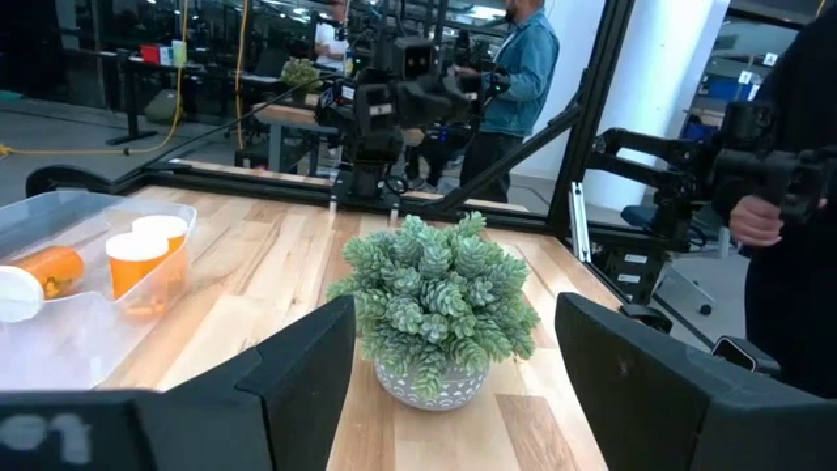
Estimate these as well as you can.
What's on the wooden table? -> Potted plant, clear plastic bin, orange bottles with white caps, robot arms
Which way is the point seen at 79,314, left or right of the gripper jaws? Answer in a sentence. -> The point seen at 79,314 lies to the gripper's left.
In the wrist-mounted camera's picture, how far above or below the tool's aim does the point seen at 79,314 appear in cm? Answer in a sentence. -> In the end effector frame, the vertical misalignment between the approach axis and the point seen at 79,314 is 8 cm down.
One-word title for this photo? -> Robotics
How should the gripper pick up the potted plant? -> Gently, by the pot's sides
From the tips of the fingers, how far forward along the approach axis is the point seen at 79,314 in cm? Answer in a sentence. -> Along the gripper's pointing direction, the point seen at 79,314 lies ahead of the fingertips by 15 cm.
